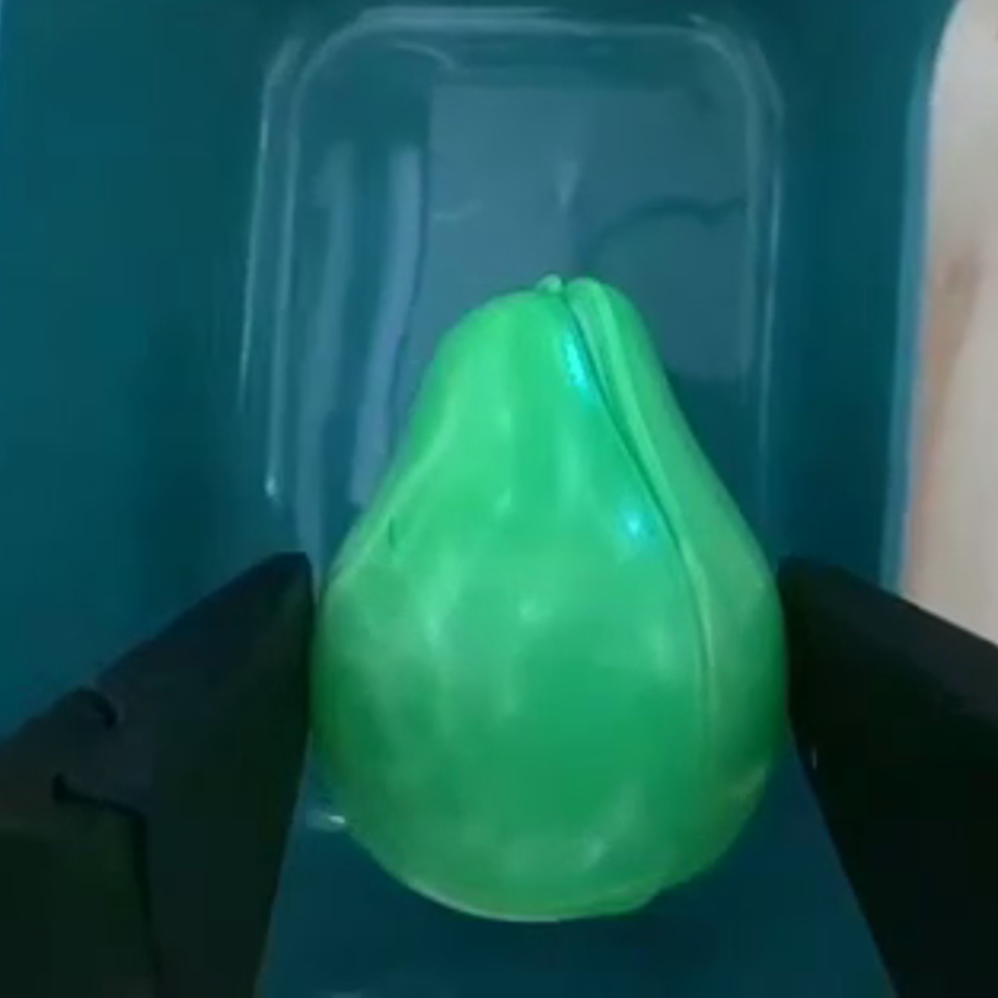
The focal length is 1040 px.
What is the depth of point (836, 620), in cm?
9.2
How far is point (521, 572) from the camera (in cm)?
9.3
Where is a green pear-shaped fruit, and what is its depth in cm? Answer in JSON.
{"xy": [546, 674], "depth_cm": 9.1}
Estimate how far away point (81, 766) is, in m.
0.064
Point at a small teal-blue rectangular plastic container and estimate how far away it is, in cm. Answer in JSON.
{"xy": [390, 78], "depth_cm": 15.7}
